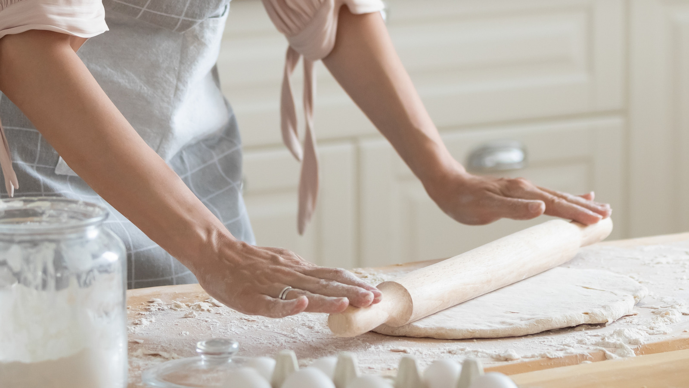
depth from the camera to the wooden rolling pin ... 1083 mm.
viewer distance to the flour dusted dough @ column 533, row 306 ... 1074 mm.
